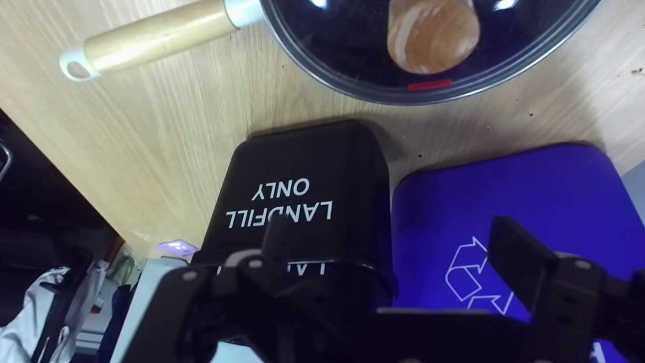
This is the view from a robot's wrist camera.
which one is more distant point <526, 264> or point <135, 162> Answer: point <135, 162>
What distance separates point <208, 77> from the camera? [meters] No need to be exact. Answer: roughly 0.38 m
Say the depth of point <581, 137>. [meters] No need to be exact. Answer: roughly 0.38 m
1.4 m: is point <193, 188> farther than that from the camera? Answer: no
